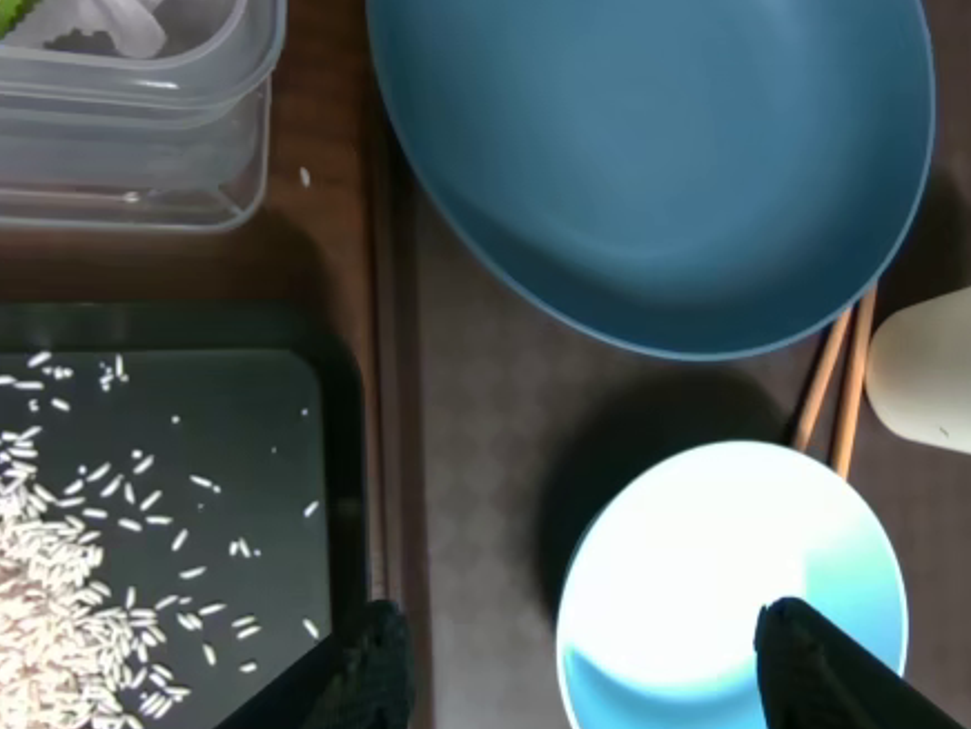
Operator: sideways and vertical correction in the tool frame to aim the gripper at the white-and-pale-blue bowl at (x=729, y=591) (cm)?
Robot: right by 5.7; down by 12.0
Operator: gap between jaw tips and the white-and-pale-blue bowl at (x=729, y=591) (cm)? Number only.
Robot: 19.3
